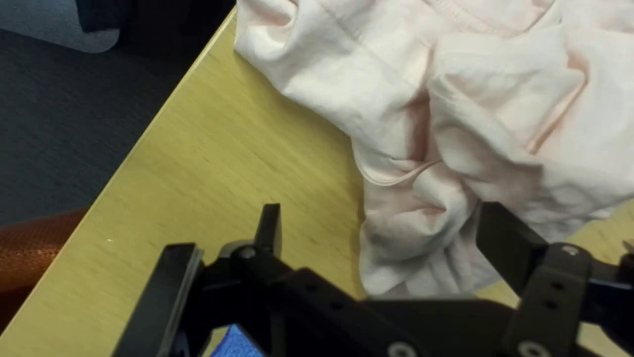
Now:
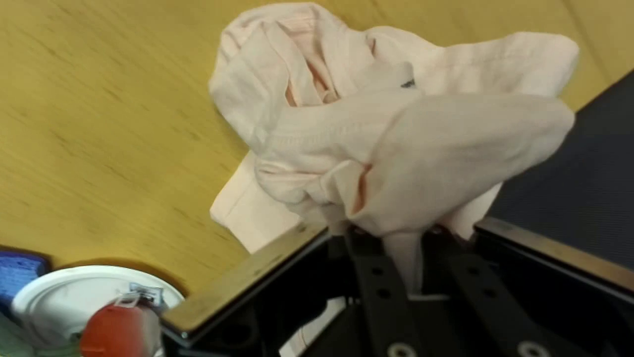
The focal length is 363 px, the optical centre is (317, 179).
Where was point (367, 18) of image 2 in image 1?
out of view
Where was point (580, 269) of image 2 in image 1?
on the gripper
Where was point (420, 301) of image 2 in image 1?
on the gripper
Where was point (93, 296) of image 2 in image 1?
out of view
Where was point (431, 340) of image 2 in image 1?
on the gripper
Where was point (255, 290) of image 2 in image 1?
on the gripper
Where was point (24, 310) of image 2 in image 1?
out of view
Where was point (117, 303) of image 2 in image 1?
out of view
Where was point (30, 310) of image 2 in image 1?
out of view
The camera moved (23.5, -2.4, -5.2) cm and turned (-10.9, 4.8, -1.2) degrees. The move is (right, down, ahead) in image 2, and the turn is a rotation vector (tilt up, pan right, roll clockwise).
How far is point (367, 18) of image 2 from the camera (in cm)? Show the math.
In image 1: out of view, so can't triangulate
Depth ≈ 27.7 cm
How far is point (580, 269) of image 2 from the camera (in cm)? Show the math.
In image 1: it moves with the camera, so can't triangulate
Depth ≈ 10.0 cm
